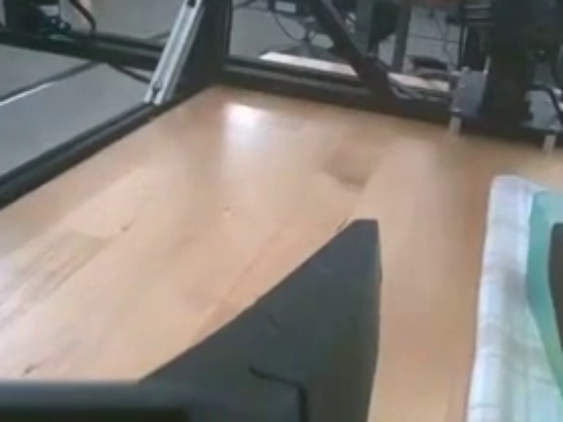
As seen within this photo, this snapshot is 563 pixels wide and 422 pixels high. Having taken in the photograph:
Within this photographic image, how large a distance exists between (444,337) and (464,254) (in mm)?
105

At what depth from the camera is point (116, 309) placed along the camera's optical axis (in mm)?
401

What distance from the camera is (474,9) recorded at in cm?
54.3

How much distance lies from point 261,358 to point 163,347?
12.51 inches

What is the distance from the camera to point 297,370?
6.4 centimetres

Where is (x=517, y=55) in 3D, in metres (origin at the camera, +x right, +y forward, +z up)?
(0.261, 0.685, 0.172)

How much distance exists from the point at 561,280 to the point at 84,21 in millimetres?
891

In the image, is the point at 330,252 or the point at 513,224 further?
the point at 513,224

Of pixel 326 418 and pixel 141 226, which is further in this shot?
pixel 141 226

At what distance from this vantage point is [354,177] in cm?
58.6

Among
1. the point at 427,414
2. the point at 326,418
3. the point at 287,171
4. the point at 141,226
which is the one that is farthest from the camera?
the point at 287,171

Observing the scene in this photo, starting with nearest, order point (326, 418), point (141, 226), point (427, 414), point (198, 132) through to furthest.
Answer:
1. point (326, 418)
2. point (427, 414)
3. point (141, 226)
4. point (198, 132)

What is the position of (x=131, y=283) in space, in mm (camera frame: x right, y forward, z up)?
(-89, 426, -43)

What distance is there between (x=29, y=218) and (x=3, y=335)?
133 millimetres

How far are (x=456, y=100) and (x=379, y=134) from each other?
0.116 metres

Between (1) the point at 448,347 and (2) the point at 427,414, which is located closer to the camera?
(2) the point at 427,414

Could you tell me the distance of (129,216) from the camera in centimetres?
50.3

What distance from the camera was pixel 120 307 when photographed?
0.403 m

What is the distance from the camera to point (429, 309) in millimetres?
413

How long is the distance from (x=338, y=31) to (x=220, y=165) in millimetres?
242

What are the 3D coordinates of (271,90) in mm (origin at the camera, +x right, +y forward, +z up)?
(-10, 789, 145)

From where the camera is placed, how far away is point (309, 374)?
65 millimetres

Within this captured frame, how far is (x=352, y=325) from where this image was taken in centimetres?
8.3
